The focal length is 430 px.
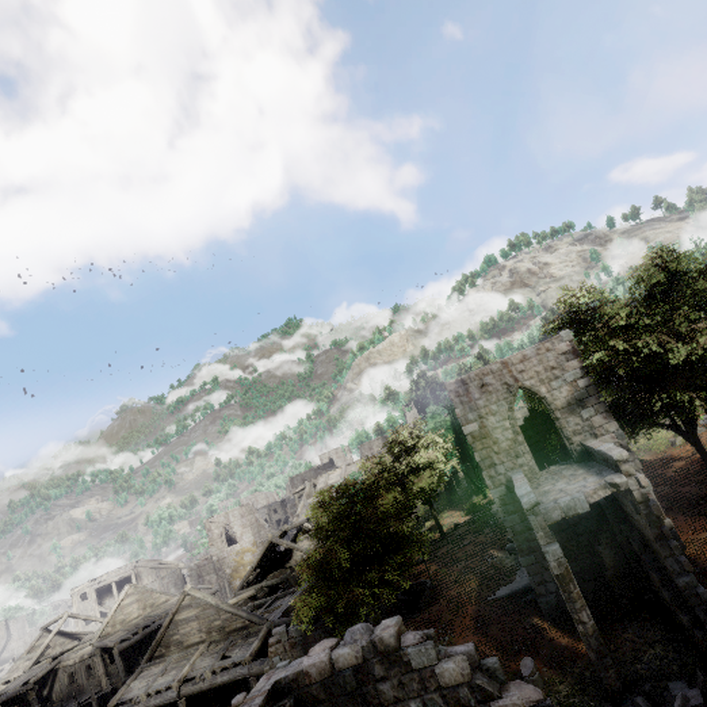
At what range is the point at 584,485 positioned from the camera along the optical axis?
45.9 feet

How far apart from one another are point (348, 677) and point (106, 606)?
66015 millimetres

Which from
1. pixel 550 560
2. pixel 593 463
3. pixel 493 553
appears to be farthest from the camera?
pixel 493 553

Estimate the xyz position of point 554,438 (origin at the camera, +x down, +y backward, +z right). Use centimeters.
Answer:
(410, -2001, 960)

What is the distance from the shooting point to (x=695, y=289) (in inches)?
649

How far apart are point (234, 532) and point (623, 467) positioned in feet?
177

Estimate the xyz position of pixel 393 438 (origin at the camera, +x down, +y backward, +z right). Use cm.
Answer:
(604, -3042, 293)

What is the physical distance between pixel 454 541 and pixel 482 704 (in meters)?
21.9

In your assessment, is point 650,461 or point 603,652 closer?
point 603,652

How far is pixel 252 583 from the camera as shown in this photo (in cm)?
3727

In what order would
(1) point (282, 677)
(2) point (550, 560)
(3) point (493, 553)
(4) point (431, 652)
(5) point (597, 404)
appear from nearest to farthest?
(4) point (431, 652), (1) point (282, 677), (2) point (550, 560), (5) point (597, 404), (3) point (493, 553)

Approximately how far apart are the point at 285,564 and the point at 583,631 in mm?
30160

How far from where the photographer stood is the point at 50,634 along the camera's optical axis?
145ft

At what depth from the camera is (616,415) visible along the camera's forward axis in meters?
18.2

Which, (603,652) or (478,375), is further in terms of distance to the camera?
(478,375)

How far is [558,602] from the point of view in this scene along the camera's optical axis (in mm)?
17416

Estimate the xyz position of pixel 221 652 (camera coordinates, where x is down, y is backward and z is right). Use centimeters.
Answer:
(1588, -2402, -685)

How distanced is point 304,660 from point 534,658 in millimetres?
10770

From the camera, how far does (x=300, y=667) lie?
31.4 feet

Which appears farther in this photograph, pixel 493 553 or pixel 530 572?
pixel 493 553

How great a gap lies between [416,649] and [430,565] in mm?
20143

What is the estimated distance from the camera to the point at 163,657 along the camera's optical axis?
87.6ft

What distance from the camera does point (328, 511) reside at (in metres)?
19.8
